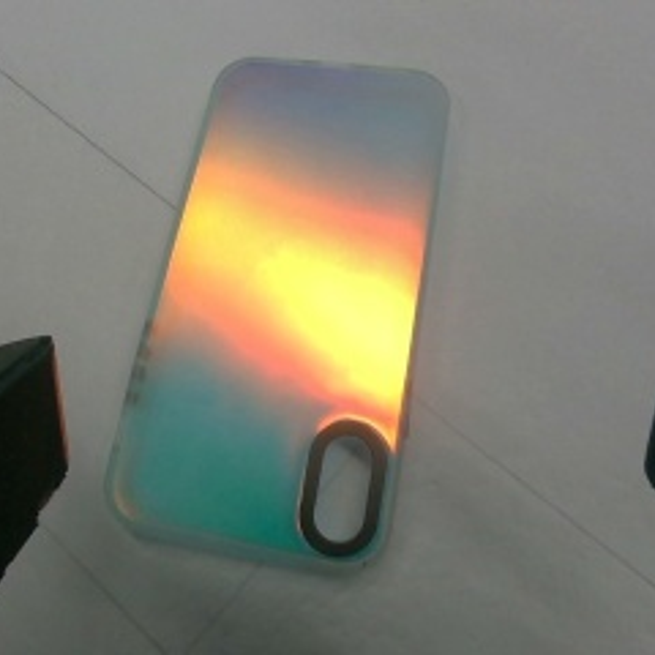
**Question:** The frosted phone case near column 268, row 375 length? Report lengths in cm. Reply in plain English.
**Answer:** Approximately 15.4 cm.

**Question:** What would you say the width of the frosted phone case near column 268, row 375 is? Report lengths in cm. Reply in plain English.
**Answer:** 7.4 cm or so.

